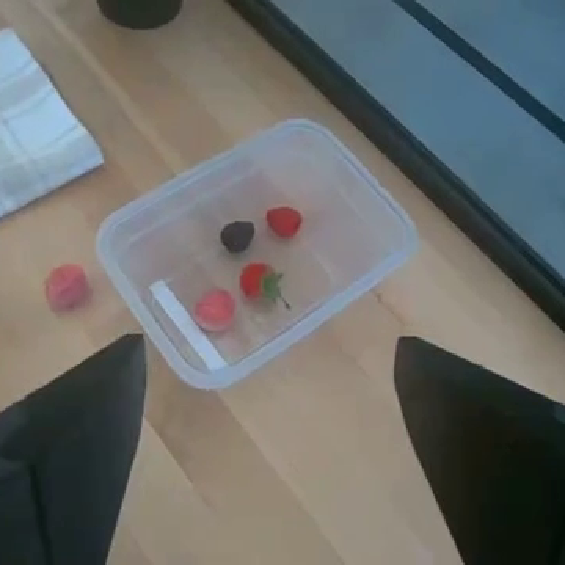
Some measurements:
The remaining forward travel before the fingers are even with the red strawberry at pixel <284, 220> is 0.29 meters.
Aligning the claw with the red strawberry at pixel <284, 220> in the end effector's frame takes 0.03 meters right and 0.04 meters down.
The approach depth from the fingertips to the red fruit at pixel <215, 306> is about 0.24 meters.
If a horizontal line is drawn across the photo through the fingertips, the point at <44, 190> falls above it.
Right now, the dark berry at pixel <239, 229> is 0.28 meters from the gripper tips.
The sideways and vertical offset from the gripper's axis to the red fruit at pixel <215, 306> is 0.02 meters left and 0.09 meters down.
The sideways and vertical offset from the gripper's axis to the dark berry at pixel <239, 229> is 0.01 meters left and 0.04 meters down.
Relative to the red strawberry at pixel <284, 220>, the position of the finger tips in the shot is lower.
